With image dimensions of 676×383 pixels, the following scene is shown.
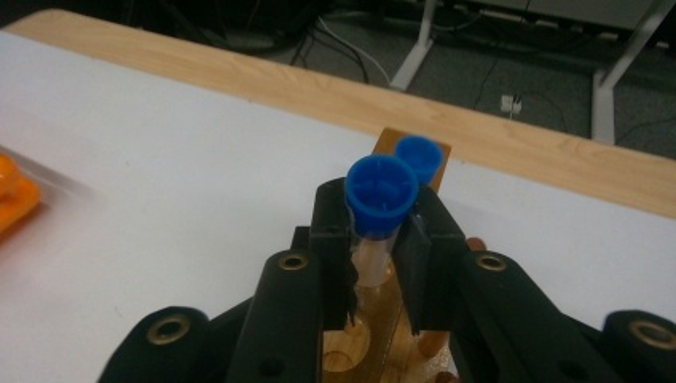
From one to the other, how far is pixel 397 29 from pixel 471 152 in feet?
5.276

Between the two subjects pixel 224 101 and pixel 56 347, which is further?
pixel 224 101

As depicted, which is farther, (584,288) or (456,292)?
(584,288)

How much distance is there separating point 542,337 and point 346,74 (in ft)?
4.986

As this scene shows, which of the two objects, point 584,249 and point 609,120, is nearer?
point 584,249

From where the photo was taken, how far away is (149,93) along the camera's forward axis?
0.335 meters

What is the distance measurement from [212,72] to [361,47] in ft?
4.448

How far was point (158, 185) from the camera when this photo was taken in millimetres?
263

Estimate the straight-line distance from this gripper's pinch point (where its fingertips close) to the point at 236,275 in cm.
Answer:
13.6

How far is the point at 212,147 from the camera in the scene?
28.9 centimetres

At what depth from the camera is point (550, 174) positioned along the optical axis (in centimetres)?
30.0

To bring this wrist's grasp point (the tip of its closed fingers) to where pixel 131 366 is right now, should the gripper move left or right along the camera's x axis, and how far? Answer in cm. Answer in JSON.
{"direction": "left", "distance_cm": 3.9}

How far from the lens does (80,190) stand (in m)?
0.259

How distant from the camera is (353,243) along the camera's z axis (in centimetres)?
9.1

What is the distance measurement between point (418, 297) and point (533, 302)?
25mm

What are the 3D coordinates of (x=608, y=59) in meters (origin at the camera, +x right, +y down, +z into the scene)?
(1.220, -0.591, 1.549)

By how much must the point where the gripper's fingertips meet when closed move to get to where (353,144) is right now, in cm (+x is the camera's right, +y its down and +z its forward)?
(0.4, -4.6, 18.1)

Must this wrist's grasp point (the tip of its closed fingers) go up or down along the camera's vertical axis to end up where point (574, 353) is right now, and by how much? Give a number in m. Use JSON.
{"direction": "down", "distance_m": 0.016}

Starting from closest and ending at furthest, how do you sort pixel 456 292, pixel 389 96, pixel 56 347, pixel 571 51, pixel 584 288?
pixel 456 292
pixel 56 347
pixel 584 288
pixel 389 96
pixel 571 51

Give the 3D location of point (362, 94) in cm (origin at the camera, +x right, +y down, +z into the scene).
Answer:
(2.7, -10.3, 37.1)

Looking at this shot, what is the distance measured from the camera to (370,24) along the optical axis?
1.747m

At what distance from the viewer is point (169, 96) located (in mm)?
333

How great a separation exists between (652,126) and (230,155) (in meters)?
1.613

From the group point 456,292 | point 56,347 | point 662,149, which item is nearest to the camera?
point 456,292

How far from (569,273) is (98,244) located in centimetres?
31.0

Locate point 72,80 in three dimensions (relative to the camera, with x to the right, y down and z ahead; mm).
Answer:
(-268, -112, 347)

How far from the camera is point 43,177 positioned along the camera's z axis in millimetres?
266
